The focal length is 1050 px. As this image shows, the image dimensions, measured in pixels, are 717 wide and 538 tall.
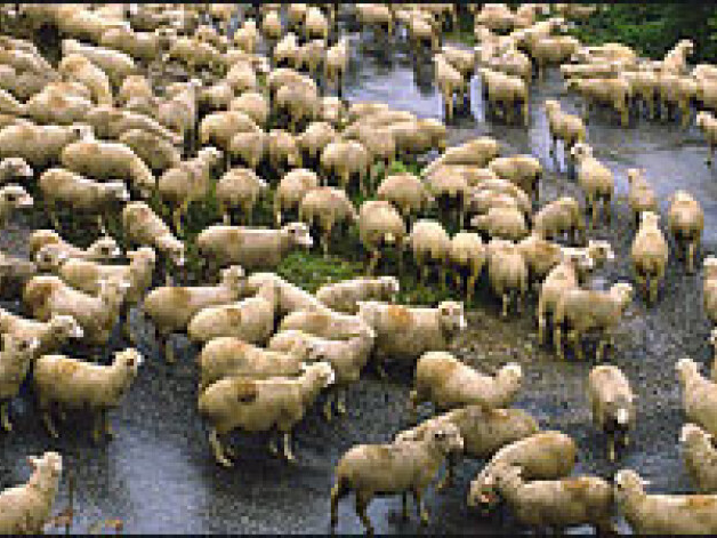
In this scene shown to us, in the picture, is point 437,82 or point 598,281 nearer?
point 598,281

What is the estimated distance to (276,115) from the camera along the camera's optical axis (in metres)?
18.1

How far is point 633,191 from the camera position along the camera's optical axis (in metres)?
15.8

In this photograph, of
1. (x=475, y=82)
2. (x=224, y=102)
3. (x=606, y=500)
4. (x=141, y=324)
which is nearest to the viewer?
(x=606, y=500)

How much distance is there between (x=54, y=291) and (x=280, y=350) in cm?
258

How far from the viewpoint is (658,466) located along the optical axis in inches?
428

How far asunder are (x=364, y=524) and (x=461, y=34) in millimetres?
17268

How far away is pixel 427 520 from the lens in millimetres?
9936

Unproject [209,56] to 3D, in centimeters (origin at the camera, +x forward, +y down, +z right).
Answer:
(1952, -396, -278)

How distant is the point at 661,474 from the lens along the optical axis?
10759 mm

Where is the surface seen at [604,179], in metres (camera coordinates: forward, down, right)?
(15.74, -1.34, 3.70)

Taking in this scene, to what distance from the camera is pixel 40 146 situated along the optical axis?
14.5 m

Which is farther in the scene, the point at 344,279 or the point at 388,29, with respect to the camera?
the point at 388,29

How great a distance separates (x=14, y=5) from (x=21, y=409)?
11.6 meters

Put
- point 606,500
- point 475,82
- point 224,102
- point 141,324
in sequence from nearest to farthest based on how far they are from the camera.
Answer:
point 606,500, point 141,324, point 224,102, point 475,82

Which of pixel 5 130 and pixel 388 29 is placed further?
pixel 388 29

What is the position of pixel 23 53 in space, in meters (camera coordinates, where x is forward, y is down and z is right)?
(17.36, -3.57, -5.55)

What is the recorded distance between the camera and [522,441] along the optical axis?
10114 millimetres

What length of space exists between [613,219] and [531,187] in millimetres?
1351

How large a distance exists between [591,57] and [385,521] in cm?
1394

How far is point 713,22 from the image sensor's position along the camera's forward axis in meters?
22.2

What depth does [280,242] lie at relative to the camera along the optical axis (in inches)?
530

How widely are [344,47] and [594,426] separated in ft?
38.6
